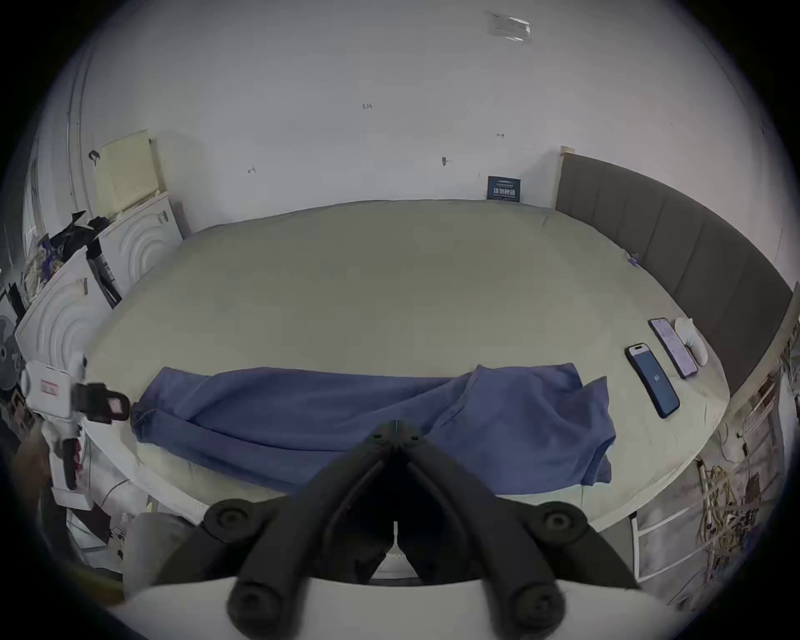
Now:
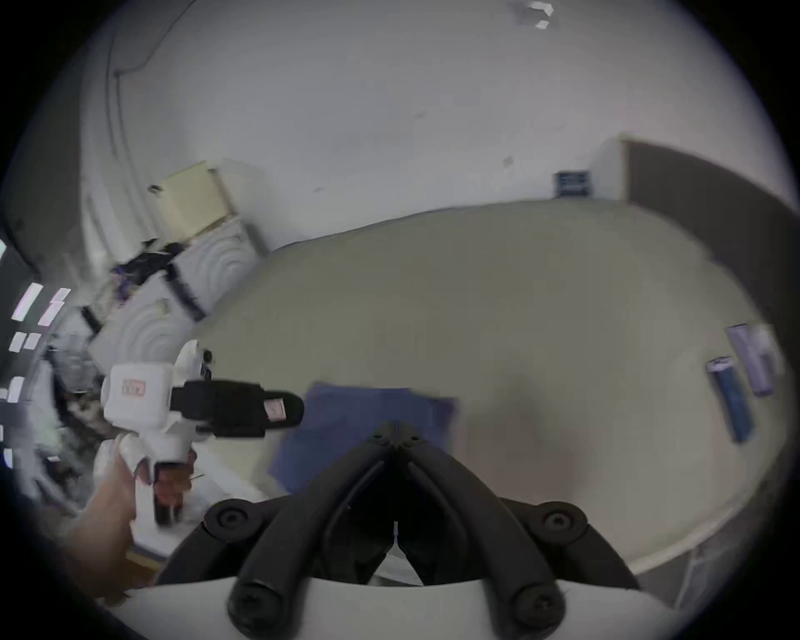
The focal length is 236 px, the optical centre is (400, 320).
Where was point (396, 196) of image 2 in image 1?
[327, 184]
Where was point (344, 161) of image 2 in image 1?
[281, 143]
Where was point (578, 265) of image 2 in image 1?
[500, 258]
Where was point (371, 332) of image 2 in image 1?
[287, 312]
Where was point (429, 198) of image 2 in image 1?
[360, 189]
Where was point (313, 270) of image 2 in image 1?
[234, 252]
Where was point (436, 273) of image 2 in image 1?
[358, 258]
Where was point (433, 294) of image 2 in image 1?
[353, 277]
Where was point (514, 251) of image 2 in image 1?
[438, 242]
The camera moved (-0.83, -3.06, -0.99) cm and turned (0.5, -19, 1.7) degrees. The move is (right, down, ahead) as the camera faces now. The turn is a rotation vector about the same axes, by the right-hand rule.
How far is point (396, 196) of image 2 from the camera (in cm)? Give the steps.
Same point in image 1: (327, 184)
Lens distortion: too large to triangulate
Depth: about 107.7 cm
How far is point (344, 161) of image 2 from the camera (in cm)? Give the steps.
Same point in image 1: (281, 143)
Lens distortion: too large to triangulate
Depth: about 100.3 cm
